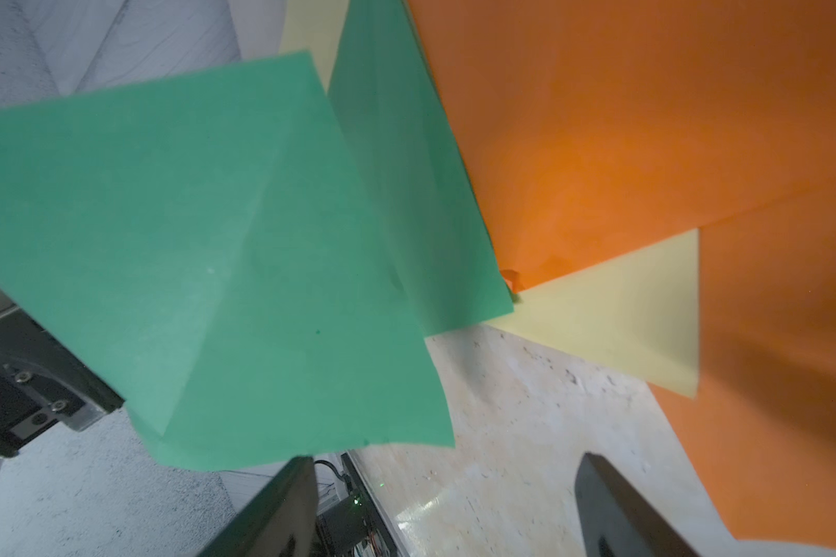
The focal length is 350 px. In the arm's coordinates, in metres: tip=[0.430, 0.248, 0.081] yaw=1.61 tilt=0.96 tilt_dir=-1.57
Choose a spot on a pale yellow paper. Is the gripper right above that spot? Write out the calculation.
Pale yellow paper: at (617, 313)
Spot straight below the gripper: (592, 367)
Error right in the picture ≈ 0.005 m
Error up in the picture ≈ 0.024 m
Picture right, in the arm's axes = (cos(yaw), sin(yaw)) = (cos(1.61), sin(1.61)) = (-0.039, 0.999)
Picture up, in the arm's axes = (-sin(yaw), cos(yaw)) = (-0.999, -0.039)
Move = error right * picture right + error up * picture up = 0.005 * (-0.039, 0.999) + 0.024 * (-0.999, -0.039) = (-0.024, 0.004) m
New position = tip + move = (0.430, 0.248) + (-0.024, 0.004) = (0.406, 0.252) m
Length of the move = sqrt((-0.024)^2 + 0.004^2) = 0.024 m
Lined up (within 0.02 m)? 0.024 >= 0.02, so no
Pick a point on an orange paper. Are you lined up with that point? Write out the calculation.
Orange paper: at (665, 77)
Spot straight below the gripper: (592, 367)
Error right in the picture ≈ 0.004 m
Error up in the picture ≈ 0.088 m
Picture right, in the arm's axes = (cos(yaw), sin(yaw)) = (cos(1.61), sin(1.61)) = (-0.039, 0.999)
Picture up, in the arm's axes = (-sin(yaw), cos(yaw)) = (-0.999, -0.039)
Move = error right * picture right + error up * picture up = 0.004 * (-0.039, 0.999) + 0.088 * (-0.999, -0.039) = (-0.088, 0.001) m
New position = tip + move = (0.430, 0.248) + (-0.088, 0.001) = (0.342, 0.249) m
Length of the move = sqrt((-0.088)^2 + 0.001^2) = 0.088 m
Lined up (within 0.02 m)? 0.088 >= 0.02, so no
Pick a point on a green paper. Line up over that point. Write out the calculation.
Green paper: at (169, 217)
Spot straight below the gripper: (592, 367)
Error right in the picture ≈ -0.082 m
Error up in the picture ≈ 0.051 m
Picture right, in the arm's axes = (cos(yaw), sin(yaw)) = (cos(1.61), sin(1.61)) = (-0.039, 0.999)
Picture up, in the arm's axes = (-sin(yaw), cos(yaw)) = (-0.999, -0.039)
Move = error right * picture right + error up * picture up = -0.082 * (-0.039, 0.999) + 0.051 * (-0.999, -0.039) = (-0.048, -0.084) m
New position = tip + move = (0.430, 0.248) + (-0.048, -0.084) = (0.382, 0.164) m
Length of the move = sqrt((-0.048)^2 + (-0.084)^2) = 0.097 m
Lined up already (within 0.02 m)? 0.097 >= 0.02, so no
